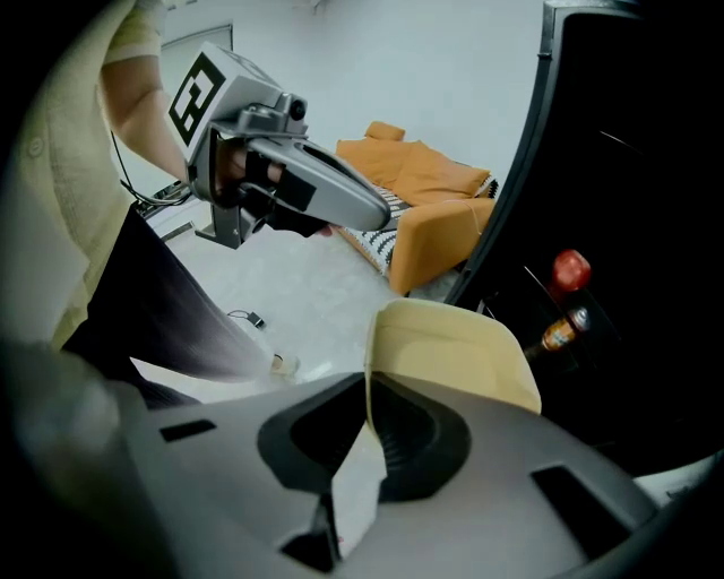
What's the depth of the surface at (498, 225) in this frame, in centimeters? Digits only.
22.7

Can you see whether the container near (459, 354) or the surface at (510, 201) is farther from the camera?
surface at (510, 201)

